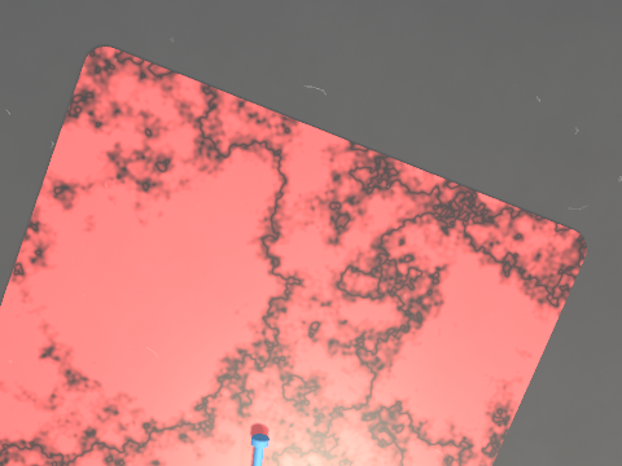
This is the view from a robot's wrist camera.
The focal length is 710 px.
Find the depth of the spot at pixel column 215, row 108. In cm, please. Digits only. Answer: 35.3
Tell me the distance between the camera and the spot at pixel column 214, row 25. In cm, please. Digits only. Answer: 34.8
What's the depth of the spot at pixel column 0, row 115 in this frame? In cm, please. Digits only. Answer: 34.8
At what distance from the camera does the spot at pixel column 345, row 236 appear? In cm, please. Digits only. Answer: 36.6
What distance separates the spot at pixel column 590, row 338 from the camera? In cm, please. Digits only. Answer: 38.1
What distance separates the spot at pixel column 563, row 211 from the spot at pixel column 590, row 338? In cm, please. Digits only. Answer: 7.1
